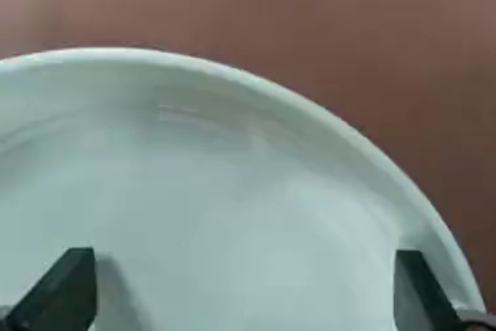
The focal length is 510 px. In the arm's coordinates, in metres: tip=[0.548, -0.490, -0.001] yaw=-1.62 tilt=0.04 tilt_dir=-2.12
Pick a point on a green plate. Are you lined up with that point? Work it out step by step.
Green plate: pixel (181, 191)
Spot straight below the gripper: (248, 256)
Gap right in the image: about -0.018 m
Gap up in the image: about 0.023 m
Image right, in the arm's axes = (cos(yaw), sin(yaw)) = (cos(-1.62), sin(-1.62)) = (-0.049, -0.999)
Image up, in the arm's axes = (-sin(yaw), cos(yaw)) = (0.999, -0.049)
Move = gap right * image right + gap up * image up = -0.018 * (-0.049, -0.999) + 0.023 * (0.999, -0.049) = (0.024, 0.017) m
Goal = tip + move = (0.548, -0.490) + (0.024, 0.017) = (0.572, -0.473) m
Length of the move = sqrt(0.024^2 + 0.017^2) = 0.029 m
Lined up (within 0.02 m)? 0.029 >= 0.02, so no
